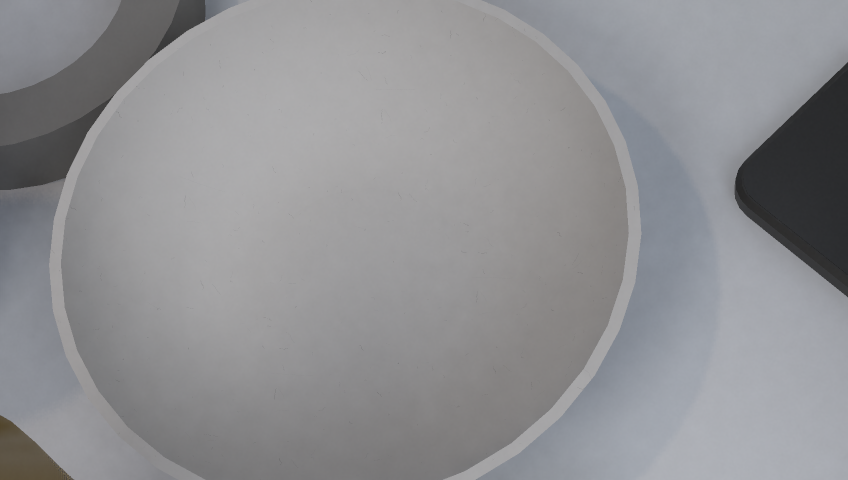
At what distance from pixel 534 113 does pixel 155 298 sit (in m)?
0.111

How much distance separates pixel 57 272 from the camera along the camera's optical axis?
0.401 m

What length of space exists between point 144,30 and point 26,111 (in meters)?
0.039

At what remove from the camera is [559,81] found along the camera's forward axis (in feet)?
1.360

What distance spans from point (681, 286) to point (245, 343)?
0.116 m

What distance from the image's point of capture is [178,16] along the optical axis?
17.88 inches

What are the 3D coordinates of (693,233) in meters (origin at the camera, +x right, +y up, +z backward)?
(0.072, 0.002, -0.431)

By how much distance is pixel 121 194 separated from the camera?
1.394 ft

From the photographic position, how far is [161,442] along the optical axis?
0.387 m

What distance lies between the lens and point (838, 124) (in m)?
0.431

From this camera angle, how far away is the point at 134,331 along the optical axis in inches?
16.33

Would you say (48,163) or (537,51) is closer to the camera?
(537,51)

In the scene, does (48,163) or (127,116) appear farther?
(48,163)

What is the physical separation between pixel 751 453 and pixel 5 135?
215 millimetres

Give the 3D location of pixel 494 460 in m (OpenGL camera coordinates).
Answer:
(0.016, -0.050, -0.367)

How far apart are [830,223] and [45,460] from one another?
0.231 m

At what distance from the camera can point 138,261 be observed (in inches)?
16.74

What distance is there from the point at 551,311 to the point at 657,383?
0.033 metres

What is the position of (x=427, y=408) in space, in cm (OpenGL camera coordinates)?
(0.1, -4.3, -41.3)

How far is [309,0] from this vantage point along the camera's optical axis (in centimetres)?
43.1
